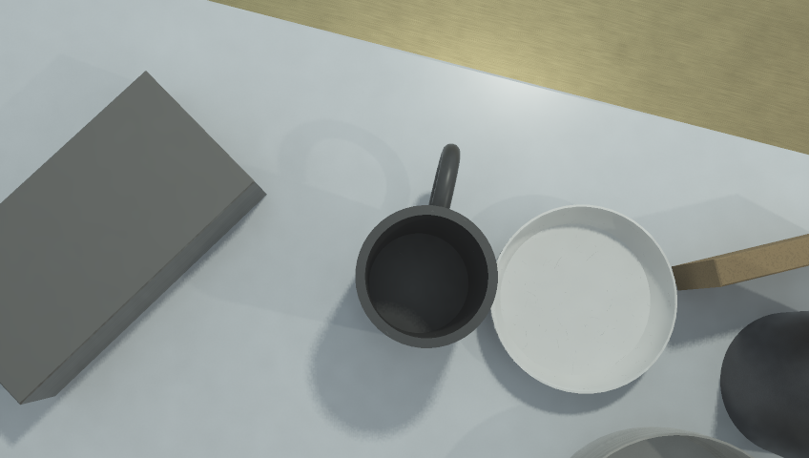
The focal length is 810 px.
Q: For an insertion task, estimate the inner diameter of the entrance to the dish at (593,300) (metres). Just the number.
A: 0.107
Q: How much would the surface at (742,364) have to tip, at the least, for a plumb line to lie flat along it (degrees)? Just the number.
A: 1
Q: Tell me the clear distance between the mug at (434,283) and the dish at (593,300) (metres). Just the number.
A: 0.006
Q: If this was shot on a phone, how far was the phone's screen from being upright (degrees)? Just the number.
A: 84
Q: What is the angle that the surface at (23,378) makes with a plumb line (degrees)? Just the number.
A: 90
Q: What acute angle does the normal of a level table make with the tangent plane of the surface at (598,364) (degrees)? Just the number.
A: 90
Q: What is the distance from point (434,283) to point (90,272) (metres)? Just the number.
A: 0.195
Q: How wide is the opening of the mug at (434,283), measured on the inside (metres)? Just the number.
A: 0.062
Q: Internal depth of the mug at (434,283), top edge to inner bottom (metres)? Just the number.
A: 0.084
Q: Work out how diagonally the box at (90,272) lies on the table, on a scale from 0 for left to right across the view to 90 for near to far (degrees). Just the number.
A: 45
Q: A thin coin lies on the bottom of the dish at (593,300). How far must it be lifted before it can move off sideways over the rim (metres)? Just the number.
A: 0.021
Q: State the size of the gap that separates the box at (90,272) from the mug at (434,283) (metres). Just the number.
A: 0.072
